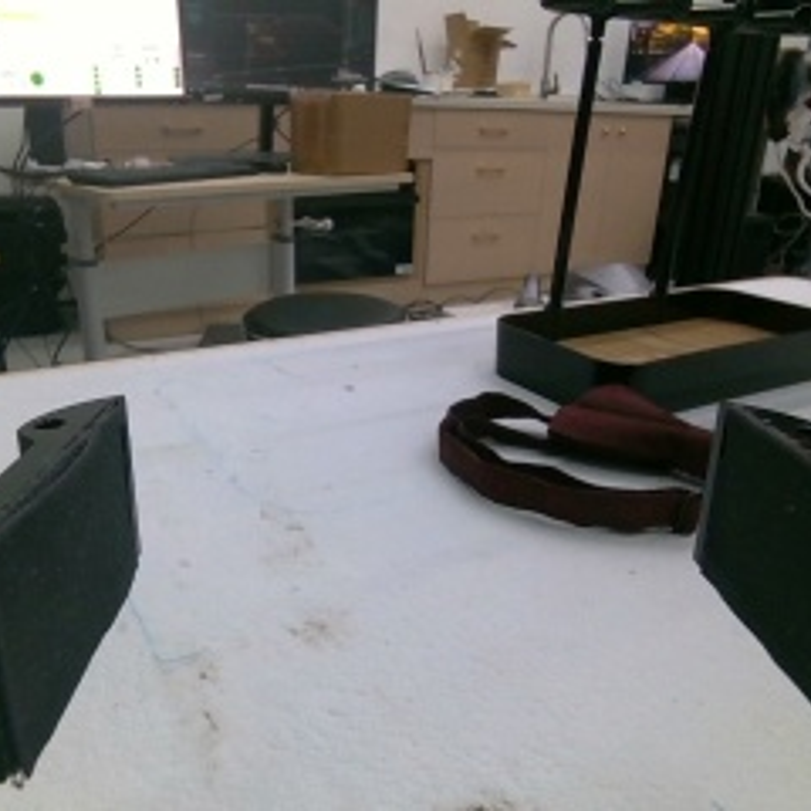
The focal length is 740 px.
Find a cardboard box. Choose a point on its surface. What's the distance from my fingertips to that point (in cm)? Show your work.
Where the fingertips would meet: at (407, 453), depth ≈ 11.4 cm
Cardboard box: at (353, 126), depth ≈ 161.6 cm
Forward = object depth - fingertip depth = 161.6 - 11.4 = 150.2 cm
Right of the fingertips ≈ 0.7 cm
Down from the fingertips ≈ -62.2 cm
Straight-line distance = √(forward² + right² + down²) = √(150.2² + 0.7² + (-62.2)²) = 162.6 cm
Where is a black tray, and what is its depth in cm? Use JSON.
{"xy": [795, 349], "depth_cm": 39.3}
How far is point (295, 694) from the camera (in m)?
0.184
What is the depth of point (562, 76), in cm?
320.7
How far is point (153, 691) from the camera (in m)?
0.184
